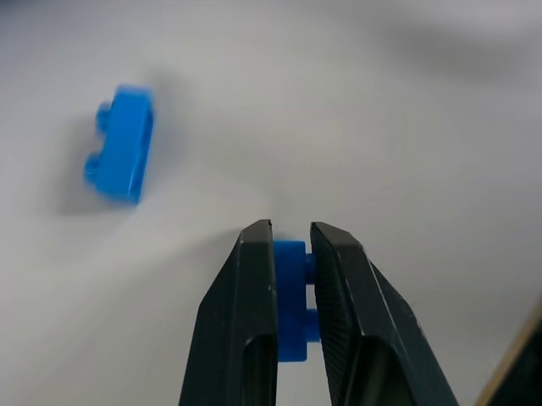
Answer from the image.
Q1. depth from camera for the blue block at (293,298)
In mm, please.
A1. 88 mm

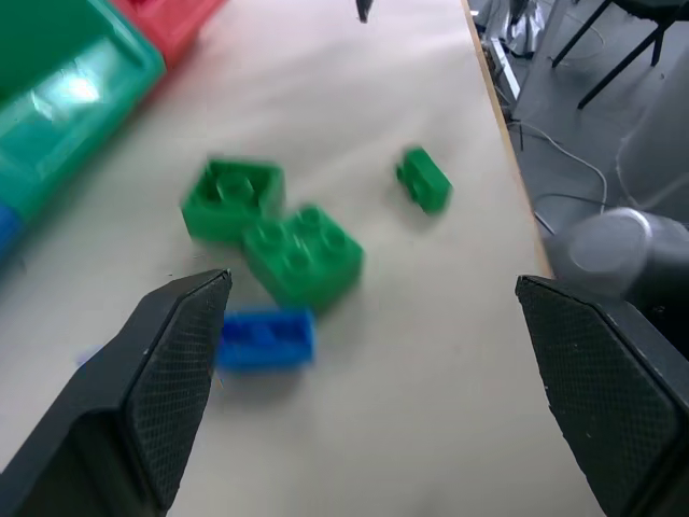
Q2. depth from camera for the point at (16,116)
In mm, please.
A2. 156 mm

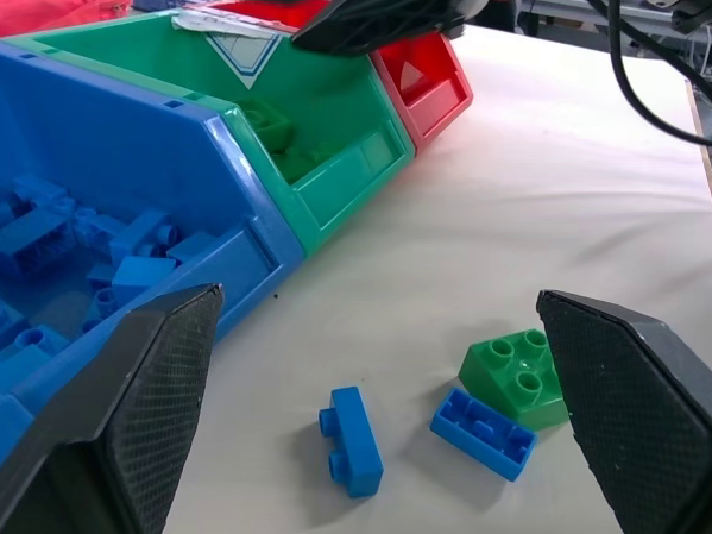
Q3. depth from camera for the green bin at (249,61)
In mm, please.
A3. 292 mm

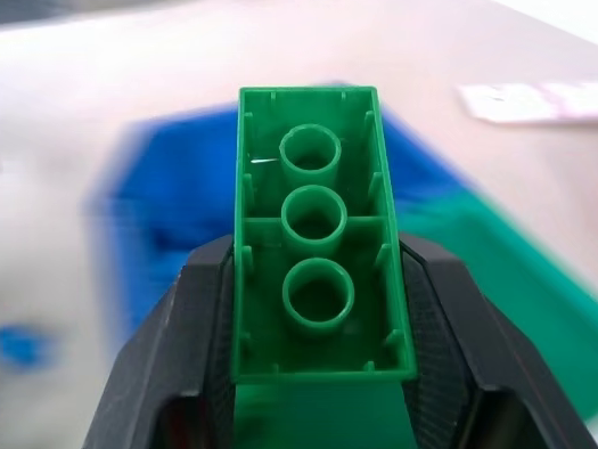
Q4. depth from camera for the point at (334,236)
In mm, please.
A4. 80 mm

